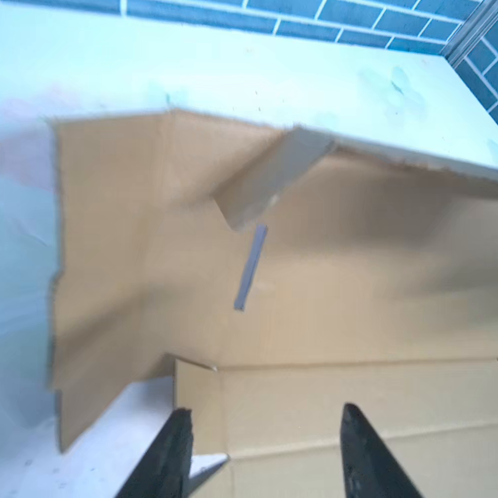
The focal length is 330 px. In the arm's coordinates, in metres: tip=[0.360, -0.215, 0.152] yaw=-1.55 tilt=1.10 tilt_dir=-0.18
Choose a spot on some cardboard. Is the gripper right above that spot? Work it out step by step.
Cardboard: at (443, 411)
Where the gripper would land: (174, 448)
Gap right in the image ≈ 0.198 m
Gap up in the image ≈ 0.021 m
Image right, in the arm's axes = (cos(yaw), sin(yaw)) = (cos(-1.55), sin(-1.55)) = (0.021, -1.000)
Image up, in the arm's axes = (-sin(yaw), cos(yaw)) = (1.000, 0.021)
Move = gap right × image right + gap up × image up = 0.198 × (0.021, -1.000) + 0.021 × (1.000, 0.021) = (0.025, -0.198) m
New position = tip + move = (0.360, -0.215) + (0.025, -0.198) = (0.385, -0.413) m
Length of the move = √(0.025² + (-0.198)²) = 0.200 m
Lined up (within 0.02 m)? 0.200 ≥ 0.02, so no
